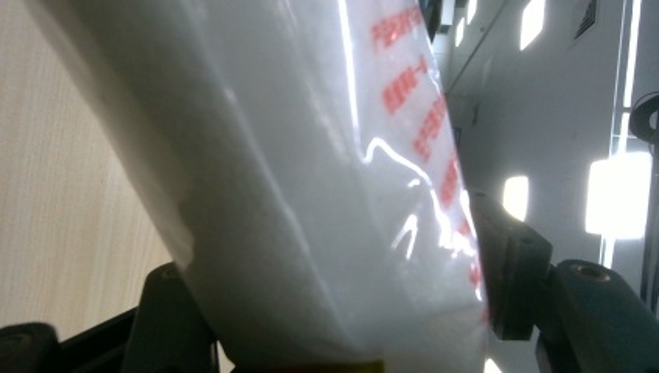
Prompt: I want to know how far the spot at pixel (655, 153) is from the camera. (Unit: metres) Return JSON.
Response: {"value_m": 2.010}

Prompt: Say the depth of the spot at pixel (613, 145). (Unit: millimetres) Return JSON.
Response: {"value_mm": 2203}

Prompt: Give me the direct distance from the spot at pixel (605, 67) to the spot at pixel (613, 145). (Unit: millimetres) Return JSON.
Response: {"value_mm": 529}

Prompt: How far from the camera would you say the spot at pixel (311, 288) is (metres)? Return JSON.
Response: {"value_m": 0.056}

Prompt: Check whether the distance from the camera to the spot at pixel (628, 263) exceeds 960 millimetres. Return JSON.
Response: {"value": true}

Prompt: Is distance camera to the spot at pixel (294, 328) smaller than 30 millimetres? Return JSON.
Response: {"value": false}

